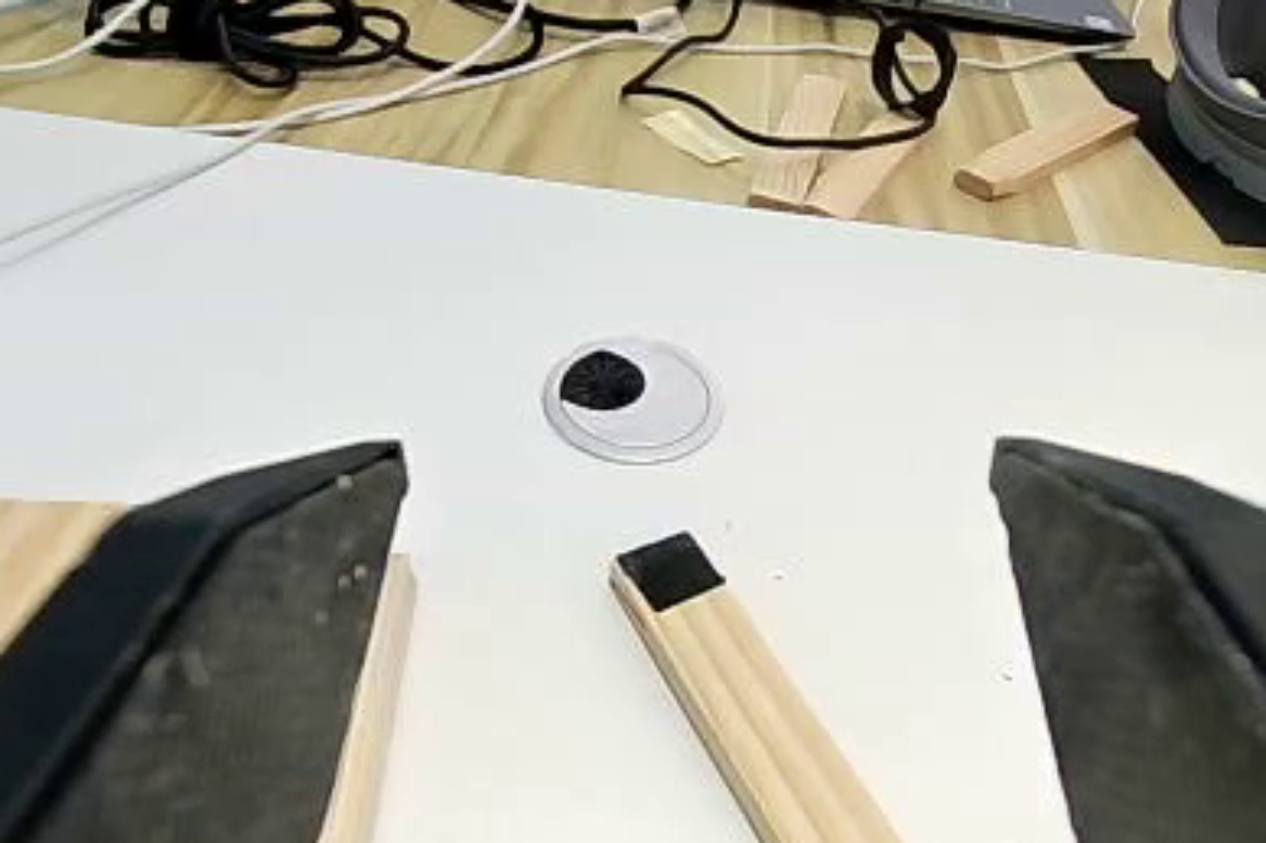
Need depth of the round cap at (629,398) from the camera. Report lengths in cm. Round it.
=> 31 cm
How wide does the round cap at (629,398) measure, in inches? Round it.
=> 2 in
